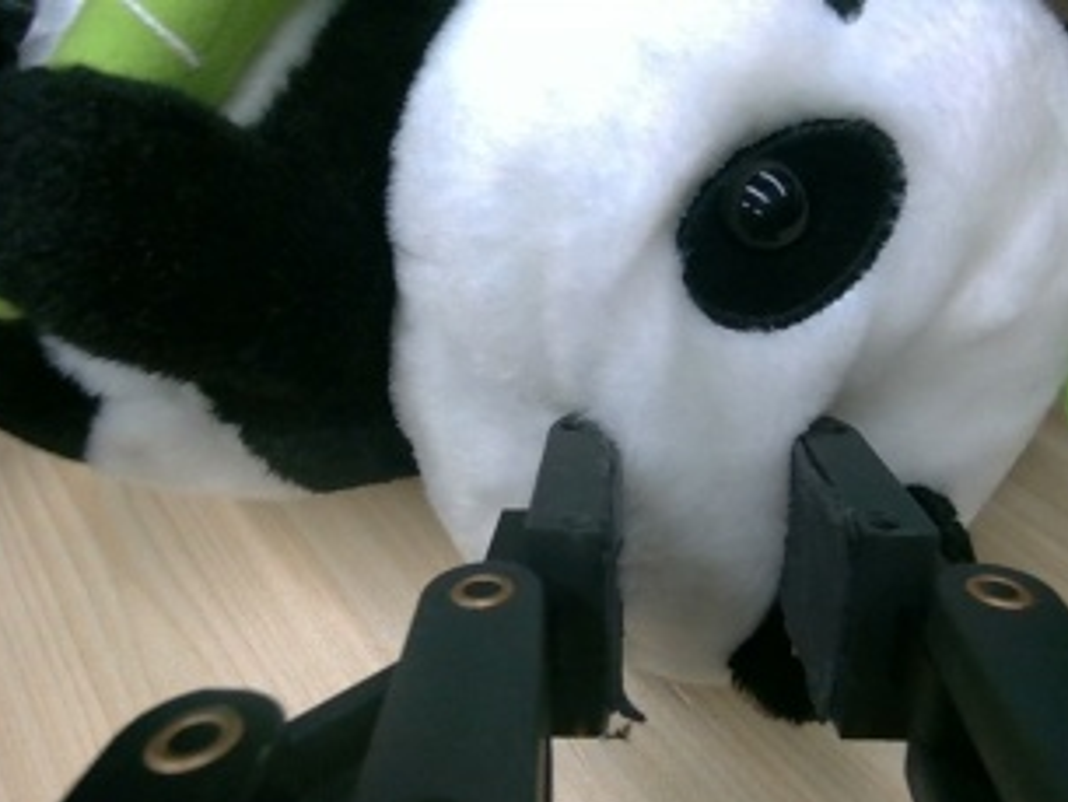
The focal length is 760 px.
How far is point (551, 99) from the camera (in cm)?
10.1
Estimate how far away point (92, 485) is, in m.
0.197
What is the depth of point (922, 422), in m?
0.112
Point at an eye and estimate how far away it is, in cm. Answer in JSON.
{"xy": [789, 218], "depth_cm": 10.0}
